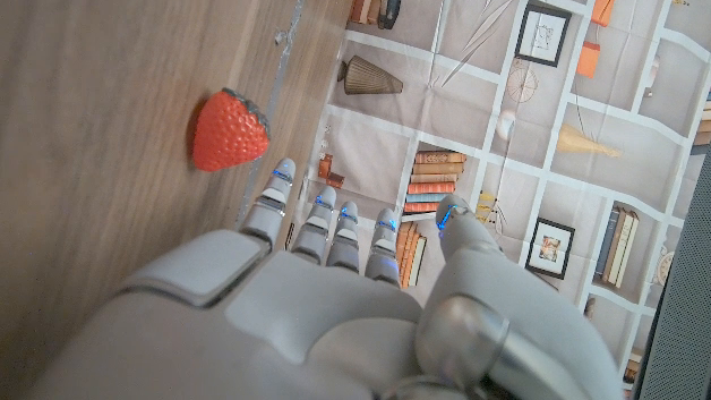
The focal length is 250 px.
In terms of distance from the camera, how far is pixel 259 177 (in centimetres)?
28.2

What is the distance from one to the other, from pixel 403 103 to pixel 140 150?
0.485m

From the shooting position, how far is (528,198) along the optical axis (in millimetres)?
546

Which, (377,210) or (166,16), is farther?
(377,210)

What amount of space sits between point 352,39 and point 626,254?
2.469ft

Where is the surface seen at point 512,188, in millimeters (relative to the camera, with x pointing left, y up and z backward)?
(-341, 22, -544)

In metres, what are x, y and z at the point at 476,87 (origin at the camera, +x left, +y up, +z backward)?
(-0.254, 0.217, -0.535)

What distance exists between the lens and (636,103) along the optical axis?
54.9cm

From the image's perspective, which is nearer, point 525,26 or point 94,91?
point 94,91

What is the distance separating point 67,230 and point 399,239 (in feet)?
1.604

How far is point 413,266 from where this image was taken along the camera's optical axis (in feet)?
1.768

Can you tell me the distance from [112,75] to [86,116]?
0.058ft

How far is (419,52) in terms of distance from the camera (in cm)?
53.1

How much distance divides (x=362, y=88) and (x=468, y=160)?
26.2 centimetres

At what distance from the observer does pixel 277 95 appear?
0.272 metres

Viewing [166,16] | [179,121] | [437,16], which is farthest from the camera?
[437,16]

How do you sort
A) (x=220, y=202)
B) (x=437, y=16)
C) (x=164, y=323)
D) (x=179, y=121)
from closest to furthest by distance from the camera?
(x=164, y=323)
(x=179, y=121)
(x=220, y=202)
(x=437, y=16)

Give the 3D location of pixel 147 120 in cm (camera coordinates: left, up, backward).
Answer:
(9.8, 3.4, -12.1)

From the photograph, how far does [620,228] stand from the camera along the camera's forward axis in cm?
55.9

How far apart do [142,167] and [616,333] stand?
35.21 inches

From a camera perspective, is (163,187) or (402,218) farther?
(402,218)

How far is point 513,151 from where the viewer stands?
54.1cm

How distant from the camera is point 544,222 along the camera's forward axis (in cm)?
55.0
